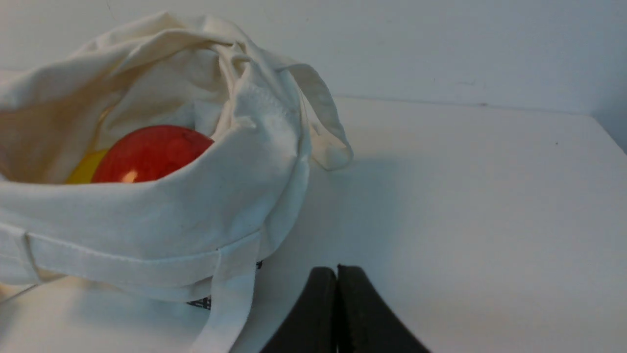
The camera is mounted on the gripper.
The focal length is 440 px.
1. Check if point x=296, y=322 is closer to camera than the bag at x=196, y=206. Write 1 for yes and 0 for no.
1
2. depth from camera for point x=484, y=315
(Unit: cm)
29.9 cm
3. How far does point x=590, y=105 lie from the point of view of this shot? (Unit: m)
0.555 m
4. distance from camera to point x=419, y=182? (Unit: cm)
42.8 cm
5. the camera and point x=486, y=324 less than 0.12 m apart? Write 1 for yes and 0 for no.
0
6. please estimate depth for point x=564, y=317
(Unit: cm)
29.9 cm
